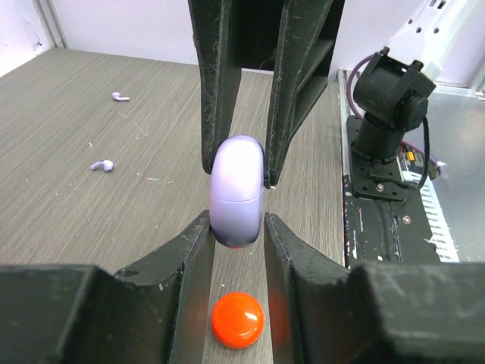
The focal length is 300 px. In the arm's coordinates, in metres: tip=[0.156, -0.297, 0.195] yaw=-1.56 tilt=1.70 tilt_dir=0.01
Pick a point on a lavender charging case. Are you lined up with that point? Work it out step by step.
Lavender charging case: pixel (238, 170)
Going straight down, the gripper lands at: (238, 216)
Gap right in the image ≈ 0.000 m
Gap up in the image ≈ -0.010 m (as if seen from straight overhead; perspective puts the point's pixel above the landing spot)
Image right, in the arm's axes = (cos(yaw), sin(yaw)) = (cos(-1.56), sin(-1.56)) = (0.011, -1.000)
Image up, in the arm's axes = (-sin(yaw), cos(yaw)) = (1.000, 0.011)
Move = gap right · image right + gap up · image up = 0.000 · (0.011, -1.000) + (-0.010) · (1.000, 0.011) = (-0.010, 0.000) m
New position = tip + move = (0.156, -0.297) + (-0.010, 0.000) = (0.146, -0.297) m
Distance to move = √((-0.010)² + 0.000²) = 0.010 m
Lined up (within 0.02 m)? 0.010 < 0.02, so yes
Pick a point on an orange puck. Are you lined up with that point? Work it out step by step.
Orange puck: pixel (238, 316)
Going straight down, the gripper lands at: (238, 216)
Gap right in the image ≈ -0.002 m
Gap up in the image ≈ 0.016 m (as if seen from straight overhead; perspective puts the point's pixel below the landing spot)
Image right, in the arm's axes = (cos(yaw), sin(yaw)) = (cos(-1.56), sin(-1.56)) = (0.011, -1.000)
Image up, in the arm's axes = (-sin(yaw), cos(yaw)) = (1.000, 0.011)
Move = gap right · image right + gap up · image up = -0.002 · (0.011, -1.000) + 0.016 · (1.000, 0.011) = (0.016, 0.002) m
New position = tip + move = (0.156, -0.297) + (0.016, 0.002) = (0.172, -0.295) m
Distance to move = √(0.016² + 0.002²) = 0.016 m
Lined up (within 0.02 m)? 0.016 < 0.02, so yes
